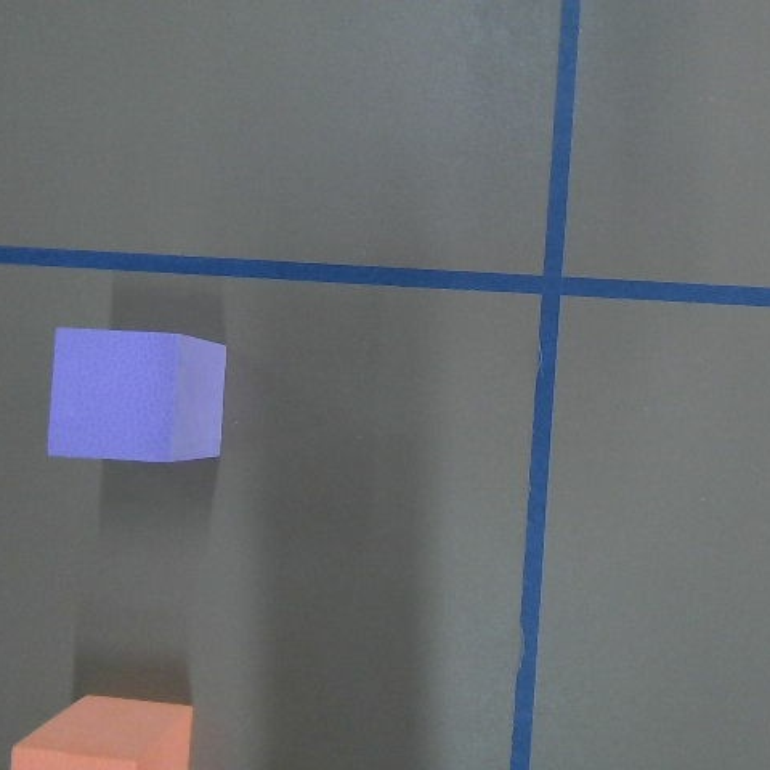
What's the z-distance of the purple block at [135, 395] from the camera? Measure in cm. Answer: 34.7
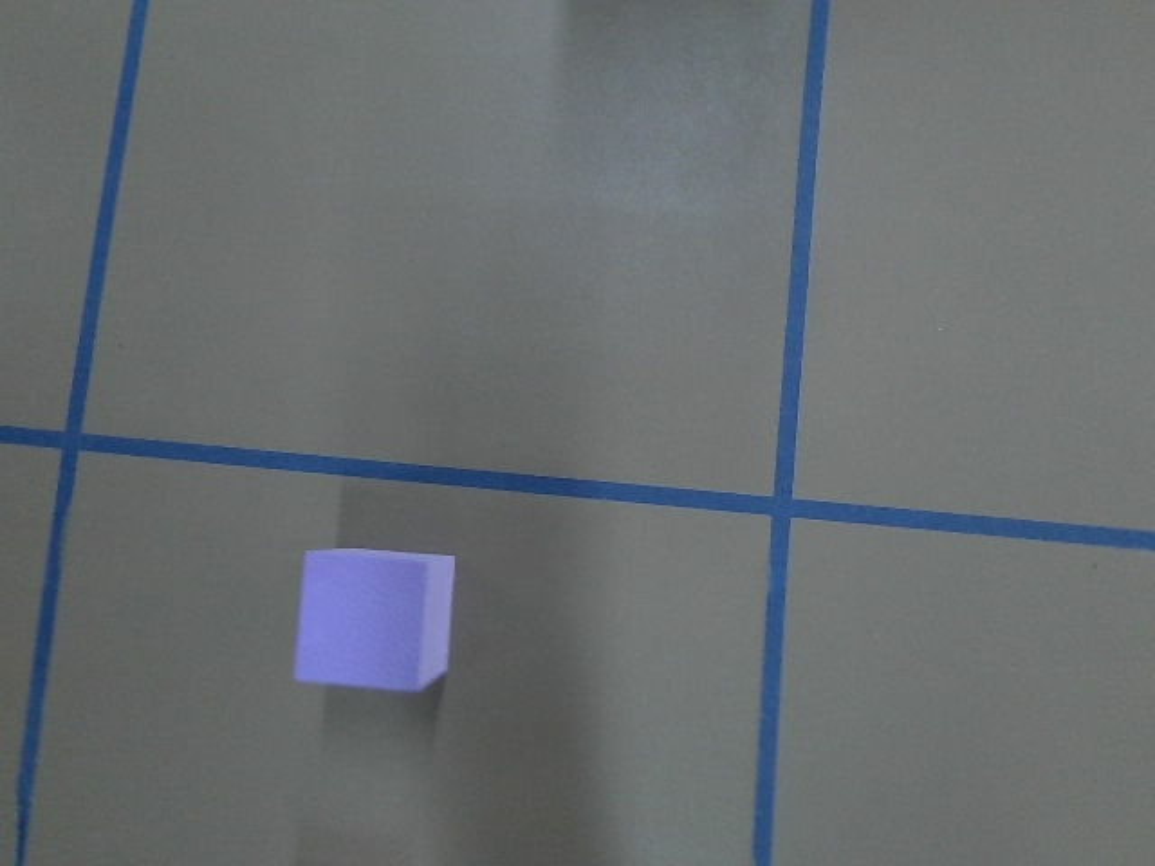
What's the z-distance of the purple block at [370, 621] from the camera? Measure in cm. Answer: 40.1
